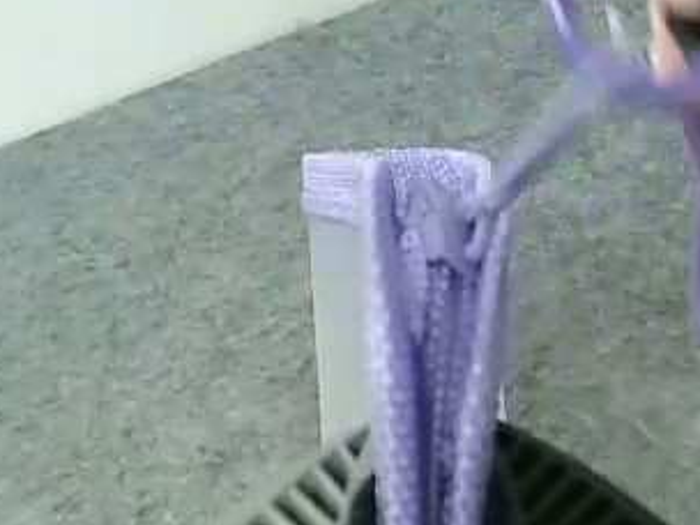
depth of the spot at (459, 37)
about 20.6 inches
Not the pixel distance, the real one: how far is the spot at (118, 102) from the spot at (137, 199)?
about 2.8 inches
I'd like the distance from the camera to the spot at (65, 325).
about 17.4 inches
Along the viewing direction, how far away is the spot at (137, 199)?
about 19.0 inches
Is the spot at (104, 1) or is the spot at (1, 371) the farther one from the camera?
the spot at (104, 1)
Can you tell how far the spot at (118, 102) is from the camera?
about 20.9 inches
